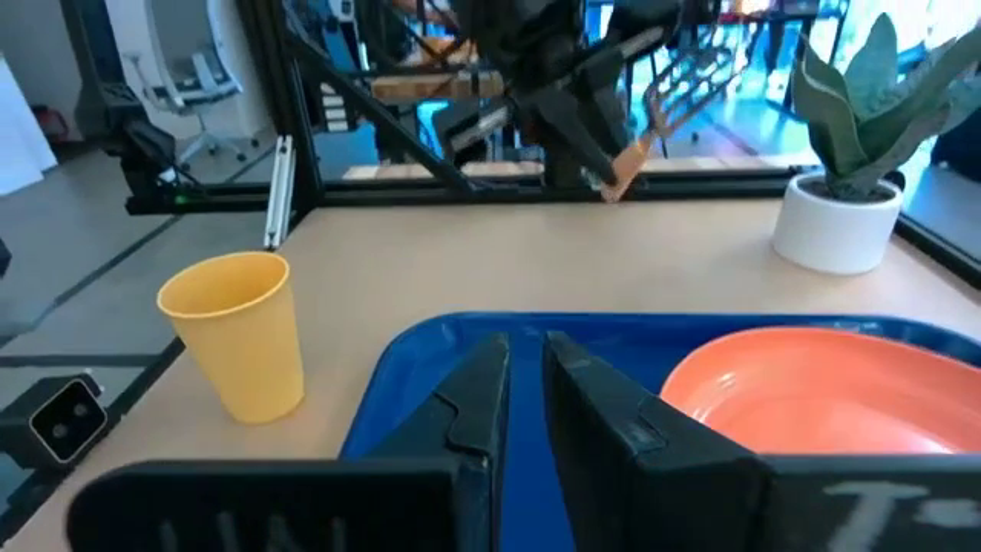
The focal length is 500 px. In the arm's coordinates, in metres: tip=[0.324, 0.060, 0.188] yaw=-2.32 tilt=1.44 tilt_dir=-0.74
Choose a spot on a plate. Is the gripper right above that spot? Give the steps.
Plate: at (802, 390)
Spot straight below the gripper: below the picture
Offset right in the picture ≈ 0.197 m
Offset up in the picture ≈ 0.182 m
Picture right, in the arm's axes = (cos(yaw), sin(yaw)) = (cos(-2.32), sin(-2.32)) = (-0.681, -0.732)
Picture up, in the arm's axes = (-sin(yaw), cos(yaw)) = (0.732, -0.681)
Move = offset right × picture right + offset up × picture up = 0.197 × (-0.681, -0.732) + 0.182 × (0.732, -0.681) = (-0.001, -0.268) m
New position = tip + move = (0.324, 0.060) + (-0.001, -0.268) = (0.323, -0.208) m
Length of the move = √((-0.001)² + (-0.268)²) = 0.268 m
Lined up (within 0.02 m)? 0.268 ≥ 0.02, so no
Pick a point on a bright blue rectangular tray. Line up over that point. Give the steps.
Bright blue rectangular tray: at (641, 342)
Spot straight below the gripper: below the picture
Offset right in the picture ≈ 0.102 m
Offset up in the picture ≈ 0.247 m
Picture right, in the arm's axes = (cos(yaw), sin(yaw)) = (cos(-2.32), sin(-2.32)) = (-0.681, -0.732)
Picture up, in the arm's axes = (-sin(yaw), cos(yaw)) = (0.732, -0.681)
Move = offset right × picture right + offset up × picture up = 0.102 × (-0.681, -0.732) + 0.247 × (0.732, -0.681) = (0.111, -0.243) m
New position = tip + move = (0.324, 0.060) + (0.111, -0.243) = (0.435, -0.183) m
Length of the move = √(0.111² + (-0.243)²) = 0.267 m
Already lined up (within 0.02 m)? 0.267 ≥ 0.02, so no
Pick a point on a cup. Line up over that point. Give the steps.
Cup: at (236, 324)
Spot straight below the gripper: below the picture
Offset right in the picture ≈ -0.170 m
Offset up in the picture ≈ 0.165 m
Picture right, in the arm's axes = (cos(yaw), sin(yaw)) = (cos(-2.32), sin(-2.32)) = (-0.681, -0.732)
Picture up, in the arm's axes = (-sin(yaw), cos(yaw)) = (0.732, -0.681)
Move = offset right × picture right + offset up × picture up = -0.170 × (-0.681, -0.732) + 0.165 × (0.732, -0.681) = (0.237, 0.012) m
New position = tip + move = (0.324, 0.060) + (0.237, 0.012) = (0.561, 0.072) m
Length of the move = √(0.237² + 0.012²) = 0.237 m
Already lined up (within 0.02 m)? 0.237 ≥ 0.02, so no
